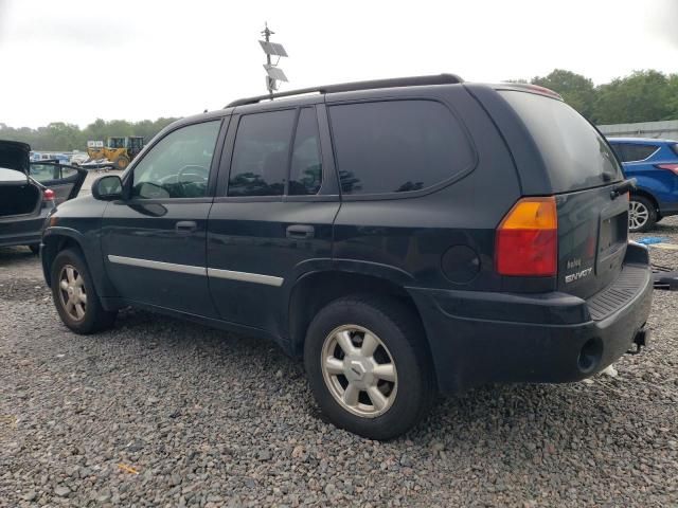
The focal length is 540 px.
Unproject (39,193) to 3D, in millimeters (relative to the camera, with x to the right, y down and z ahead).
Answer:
(-4444, -905, 7949)

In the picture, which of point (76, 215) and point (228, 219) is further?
point (76, 215)

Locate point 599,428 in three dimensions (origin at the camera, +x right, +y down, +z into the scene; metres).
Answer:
(1.39, 0.93, 2.86)

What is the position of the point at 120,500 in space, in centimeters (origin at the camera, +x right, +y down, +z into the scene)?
(-97, 109, 237)

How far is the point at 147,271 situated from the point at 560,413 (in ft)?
9.33

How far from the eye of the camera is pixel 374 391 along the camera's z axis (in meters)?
2.72

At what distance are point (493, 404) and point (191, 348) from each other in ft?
7.57

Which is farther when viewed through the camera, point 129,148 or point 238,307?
point 129,148

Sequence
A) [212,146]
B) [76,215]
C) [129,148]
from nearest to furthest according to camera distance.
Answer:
[212,146] < [76,215] < [129,148]

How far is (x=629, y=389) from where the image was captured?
328 centimetres

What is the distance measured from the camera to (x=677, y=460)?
2.55 meters

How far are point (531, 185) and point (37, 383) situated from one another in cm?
336

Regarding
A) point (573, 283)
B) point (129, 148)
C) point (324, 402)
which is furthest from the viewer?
point (129, 148)

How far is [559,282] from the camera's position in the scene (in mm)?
2289

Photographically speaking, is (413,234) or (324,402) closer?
(413,234)

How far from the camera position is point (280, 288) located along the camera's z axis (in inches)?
119

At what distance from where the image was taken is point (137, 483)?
2.48m

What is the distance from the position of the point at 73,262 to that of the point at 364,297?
291 centimetres

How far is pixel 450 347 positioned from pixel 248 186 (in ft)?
5.17

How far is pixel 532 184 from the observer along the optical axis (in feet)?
7.42

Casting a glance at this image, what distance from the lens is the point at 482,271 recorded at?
2312 mm

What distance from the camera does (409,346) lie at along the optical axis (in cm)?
255

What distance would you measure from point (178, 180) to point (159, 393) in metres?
1.42
